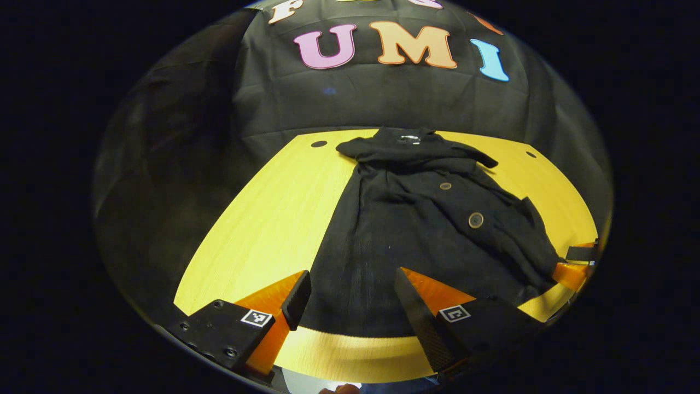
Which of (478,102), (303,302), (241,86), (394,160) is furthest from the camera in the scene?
(241,86)

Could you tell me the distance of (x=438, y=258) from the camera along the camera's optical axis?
0.167 m

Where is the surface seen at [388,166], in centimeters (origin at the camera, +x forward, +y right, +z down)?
(30.3, 6.9, -6.6)

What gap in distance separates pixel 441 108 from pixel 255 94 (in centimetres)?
88.8

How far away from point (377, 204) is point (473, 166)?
0.219 metres

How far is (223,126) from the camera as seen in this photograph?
591 millimetres

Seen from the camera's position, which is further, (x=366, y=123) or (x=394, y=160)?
(x=366, y=123)

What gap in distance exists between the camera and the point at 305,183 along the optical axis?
0.339 meters

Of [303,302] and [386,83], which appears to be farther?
[386,83]

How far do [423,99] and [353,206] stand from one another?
2.097 feet

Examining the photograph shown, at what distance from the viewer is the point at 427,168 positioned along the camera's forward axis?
0.292 m

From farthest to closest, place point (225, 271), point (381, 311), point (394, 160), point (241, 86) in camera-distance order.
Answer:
point (241, 86) → point (394, 160) → point (225, 271) → point (381, 311)

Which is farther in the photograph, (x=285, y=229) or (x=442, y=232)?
(x=285, y=229)

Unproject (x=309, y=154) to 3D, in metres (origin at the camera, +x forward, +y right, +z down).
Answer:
(0.457, -0.112, -0.141)

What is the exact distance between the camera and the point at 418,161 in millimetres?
290

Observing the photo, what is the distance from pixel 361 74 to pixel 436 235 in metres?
0.743

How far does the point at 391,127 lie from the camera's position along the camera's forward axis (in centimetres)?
69.3

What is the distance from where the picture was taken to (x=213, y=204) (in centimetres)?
54.1

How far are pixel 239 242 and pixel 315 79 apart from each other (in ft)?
2.595

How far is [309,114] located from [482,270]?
34.23 inches

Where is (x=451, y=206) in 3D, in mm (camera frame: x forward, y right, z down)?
(200, 134, 11)

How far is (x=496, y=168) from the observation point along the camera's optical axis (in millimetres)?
299

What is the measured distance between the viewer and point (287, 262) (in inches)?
7.83
